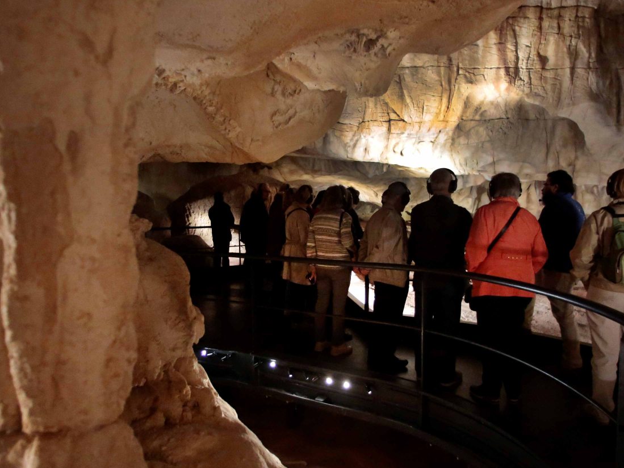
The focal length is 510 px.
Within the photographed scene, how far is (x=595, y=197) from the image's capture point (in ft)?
30.3

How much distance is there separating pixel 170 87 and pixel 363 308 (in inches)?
161

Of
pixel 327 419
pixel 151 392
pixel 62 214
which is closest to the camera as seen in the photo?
pixel 62 214

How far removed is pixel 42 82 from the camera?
3.92 feet

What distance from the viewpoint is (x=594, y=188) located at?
29.9 ft

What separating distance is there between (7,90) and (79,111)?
16 centimetres

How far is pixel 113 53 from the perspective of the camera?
4.30 ft

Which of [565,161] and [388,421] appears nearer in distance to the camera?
[388,421]

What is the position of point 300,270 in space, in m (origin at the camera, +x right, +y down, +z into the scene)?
(-0.10, 0.32, 4.49)

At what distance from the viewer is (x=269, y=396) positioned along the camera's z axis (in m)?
4.40

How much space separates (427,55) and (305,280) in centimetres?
510

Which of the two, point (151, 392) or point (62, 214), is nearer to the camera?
point (62, 214)

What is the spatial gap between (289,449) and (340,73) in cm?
321

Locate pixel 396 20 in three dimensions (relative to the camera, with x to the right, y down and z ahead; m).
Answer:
(0.45, -1.14, 2.70)

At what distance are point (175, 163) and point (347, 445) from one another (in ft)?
27.6

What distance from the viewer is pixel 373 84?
11.1 feet

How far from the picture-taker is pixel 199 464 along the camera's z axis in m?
2.13

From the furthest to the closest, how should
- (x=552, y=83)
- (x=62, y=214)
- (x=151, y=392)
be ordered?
(x=552, y=83)
(x=151, y=392)
(x=62, y=214)

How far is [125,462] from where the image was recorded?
1.53 meters

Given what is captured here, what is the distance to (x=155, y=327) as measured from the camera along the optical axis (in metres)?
2.34

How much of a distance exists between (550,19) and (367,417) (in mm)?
5868

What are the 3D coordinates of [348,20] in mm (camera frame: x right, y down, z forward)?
(193, -1120, 2664)

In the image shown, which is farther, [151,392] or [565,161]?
[565,161]
